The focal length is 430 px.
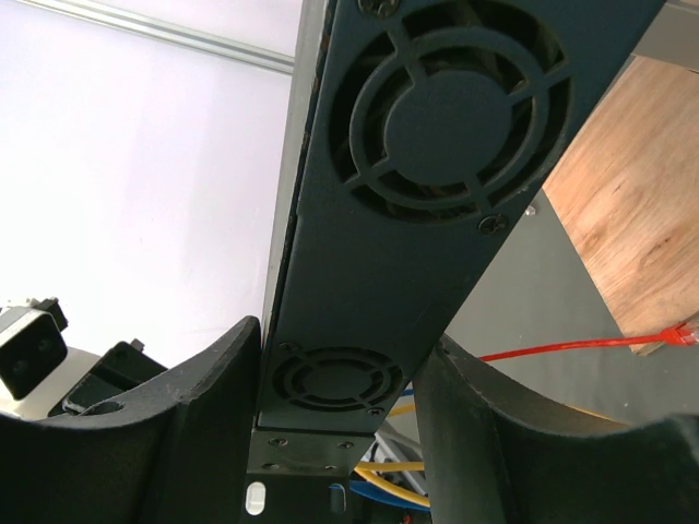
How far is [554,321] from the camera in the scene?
44.0 centimetres

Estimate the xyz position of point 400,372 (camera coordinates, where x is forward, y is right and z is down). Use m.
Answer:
(0.121, 0.014, 0.030)

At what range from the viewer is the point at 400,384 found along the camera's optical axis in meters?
0.126

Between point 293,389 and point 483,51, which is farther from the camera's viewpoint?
point 293,389

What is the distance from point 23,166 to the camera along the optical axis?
0.818 metres

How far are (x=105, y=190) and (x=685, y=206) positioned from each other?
0.920m

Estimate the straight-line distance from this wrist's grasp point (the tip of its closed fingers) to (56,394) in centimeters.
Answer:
21.7

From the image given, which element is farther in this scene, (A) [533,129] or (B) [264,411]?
(B) [264,411]

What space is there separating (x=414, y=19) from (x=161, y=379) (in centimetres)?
8.2

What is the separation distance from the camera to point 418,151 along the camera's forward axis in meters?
0.069

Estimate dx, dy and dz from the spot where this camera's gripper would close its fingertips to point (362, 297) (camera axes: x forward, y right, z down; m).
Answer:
(-0.053, 0.007, -0.013)

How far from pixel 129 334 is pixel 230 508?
88.3cm

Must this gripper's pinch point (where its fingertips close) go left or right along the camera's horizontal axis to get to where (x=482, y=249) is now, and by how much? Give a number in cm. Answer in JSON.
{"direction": "right", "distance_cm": 3.1}

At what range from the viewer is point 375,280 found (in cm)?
9.2

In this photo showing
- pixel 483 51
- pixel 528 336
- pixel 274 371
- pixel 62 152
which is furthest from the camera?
pixel 62 152

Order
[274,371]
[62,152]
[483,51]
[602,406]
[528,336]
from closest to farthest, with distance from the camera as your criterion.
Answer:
[483,51], [274,371], [602,406], [528,336], [62,152]

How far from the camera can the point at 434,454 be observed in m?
0.111

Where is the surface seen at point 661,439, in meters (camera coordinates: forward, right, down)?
(0.037, 0.028, 0.015)

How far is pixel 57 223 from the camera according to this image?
0.835 m

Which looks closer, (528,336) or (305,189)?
(305,189)

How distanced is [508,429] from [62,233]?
978 millimetres

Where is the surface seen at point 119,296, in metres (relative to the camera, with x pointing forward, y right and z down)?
(0.866, -0.468, 0.063)

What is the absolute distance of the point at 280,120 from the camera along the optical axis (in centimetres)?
92.7

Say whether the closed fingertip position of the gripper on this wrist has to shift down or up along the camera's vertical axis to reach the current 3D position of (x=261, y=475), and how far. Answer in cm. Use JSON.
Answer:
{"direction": "down", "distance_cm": 6.2}

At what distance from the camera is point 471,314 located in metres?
0.601

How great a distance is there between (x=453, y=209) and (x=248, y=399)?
7.8 centimetres
